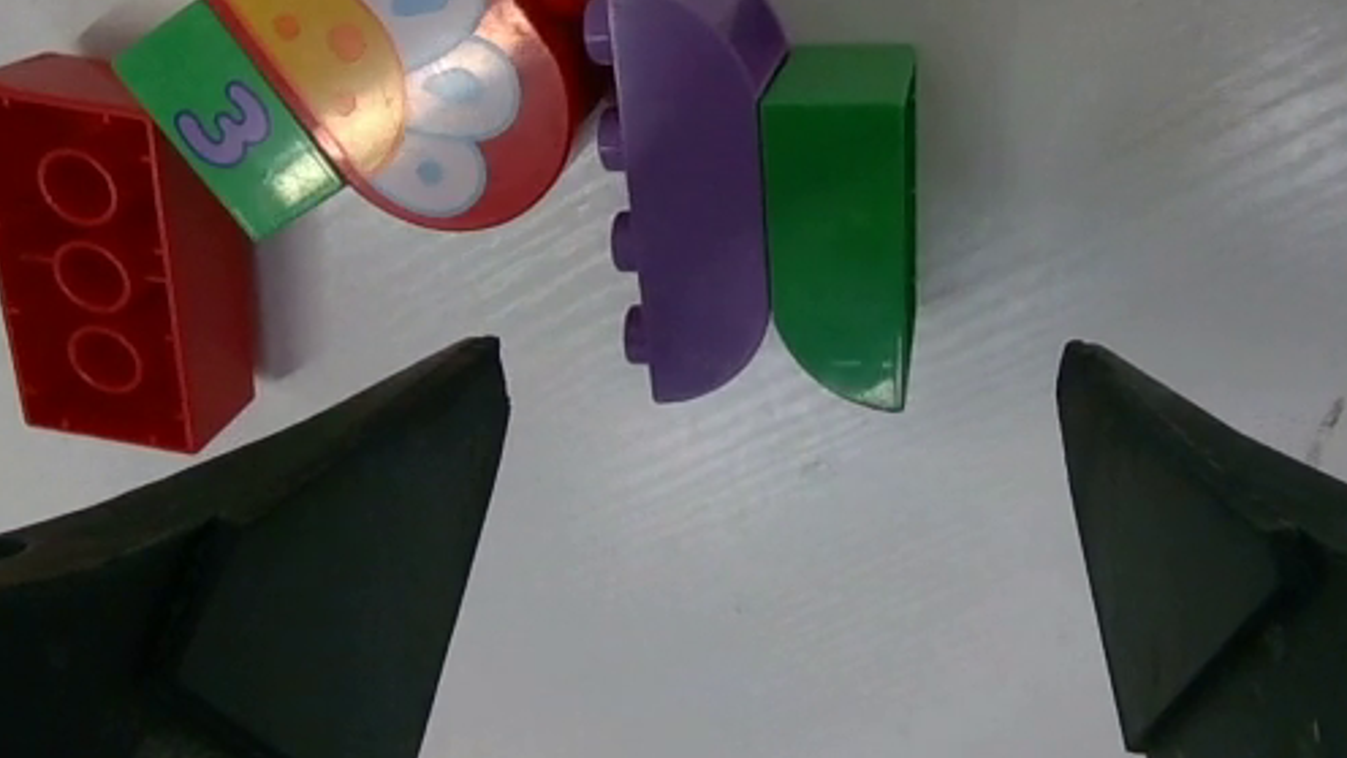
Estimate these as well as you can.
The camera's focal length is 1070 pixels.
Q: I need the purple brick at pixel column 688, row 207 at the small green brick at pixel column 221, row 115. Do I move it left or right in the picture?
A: left
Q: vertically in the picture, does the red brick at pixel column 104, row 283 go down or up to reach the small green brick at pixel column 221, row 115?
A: up
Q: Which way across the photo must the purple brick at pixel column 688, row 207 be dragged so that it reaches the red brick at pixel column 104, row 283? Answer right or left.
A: left
